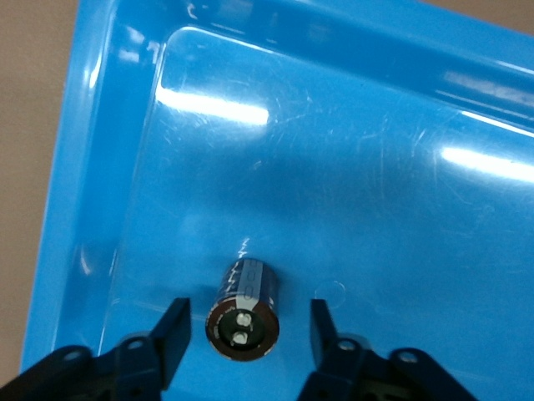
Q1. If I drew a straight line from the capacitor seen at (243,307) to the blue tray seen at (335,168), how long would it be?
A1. 7.8cm

